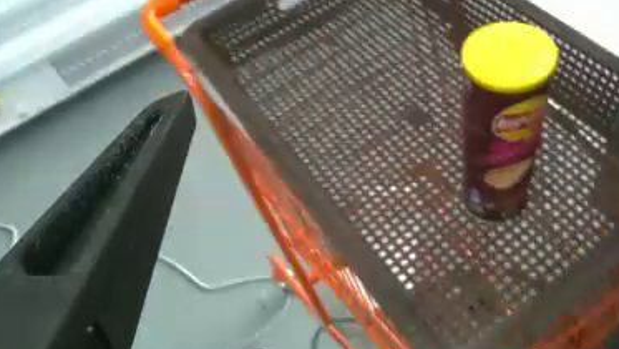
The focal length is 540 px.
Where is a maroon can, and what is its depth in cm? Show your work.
Position in the image: (506, 50)
Opposite edges: (463, 120), (541, 120)
Span in pixels = 541 − 463 = 78 px
Real span ≈ 6.1 cm
Distance = focal length × real span / span in pixels = 540 × 6.1 / 78 = 42.2 cm
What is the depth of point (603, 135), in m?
0.58
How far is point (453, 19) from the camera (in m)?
0.72
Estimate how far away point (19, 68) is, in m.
1.54
